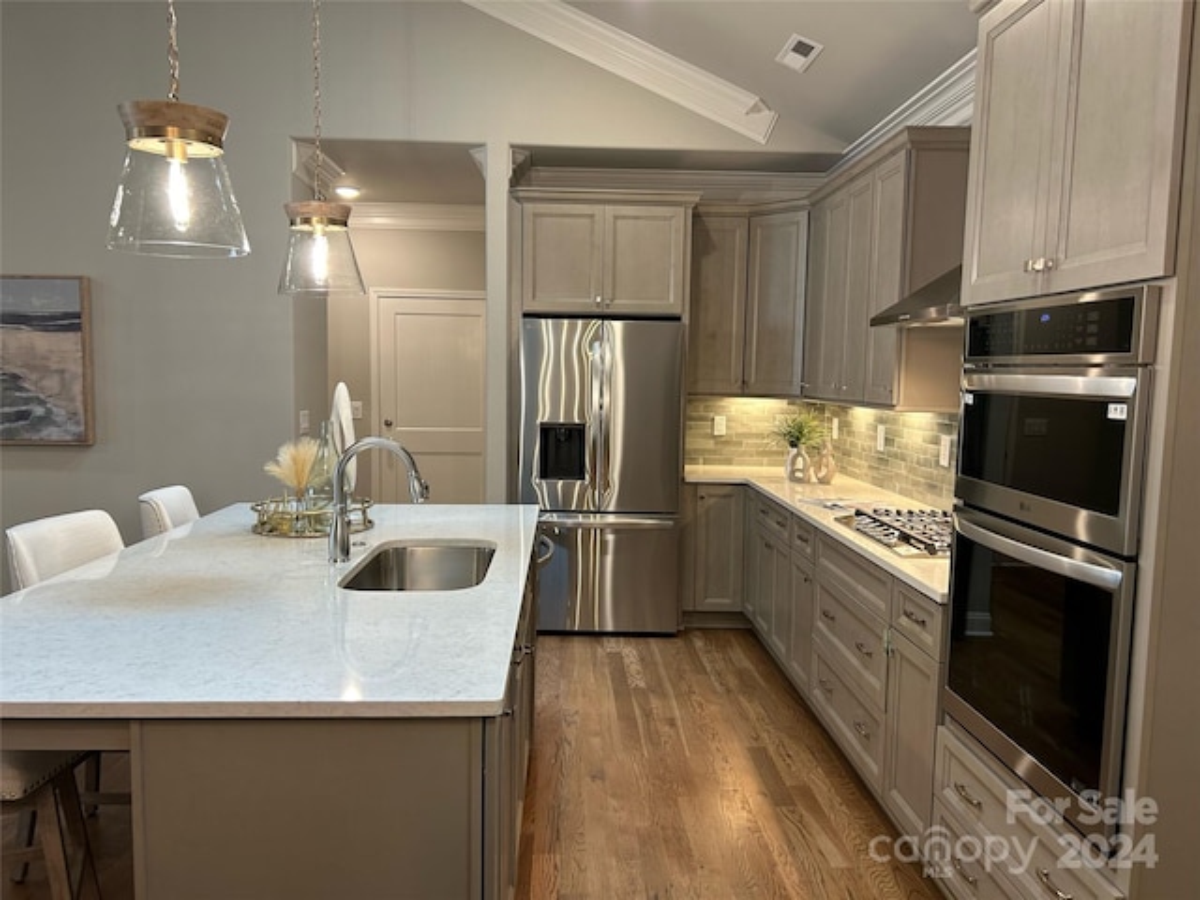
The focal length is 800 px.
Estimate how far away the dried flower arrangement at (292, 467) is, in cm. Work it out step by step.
Edge pixels: (318, 440), (283, 485)
Actual size ~ 19.6 cm
Size in pixels = sqrt((318 - 283)**2 + (485 - 440)**2) = 57 px
Distance from the camera = focal length * actual size / size in pixels = 800 * 19.6 / 57 = 275.1 cm
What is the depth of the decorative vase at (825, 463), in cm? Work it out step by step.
Edge pixels: (827, 441), (827, 485)
Actual size ~ 24.3 cm
Size in pixels = 485 - 441 = 44 px
Distance from the camera = focal length * actual size / size in pixels = 800 * 24.3 / 44 = 441.8 cm
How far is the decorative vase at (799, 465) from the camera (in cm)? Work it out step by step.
Edge pixels: (798, 447), (798, 483)
Actual size ~ 20.0 cm
Size in pixels = 483 - 447 = 36 px
Distance from the camera = focal length * actual size / size in pixels = 800 * 20.0 / 36 = 444.4 cm
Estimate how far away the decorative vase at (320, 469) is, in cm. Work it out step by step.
Edge pixels: (332, 421), (316, 508)
Actual size ~ 31.6 cm
Size in pixels = sqrt((332 - 316)**2 + (508 - 421)**2) = 88 px
Distance from the camera = focal length * actual size / size in pixels = 800 * 31.6 / 88 = 287.3 cm
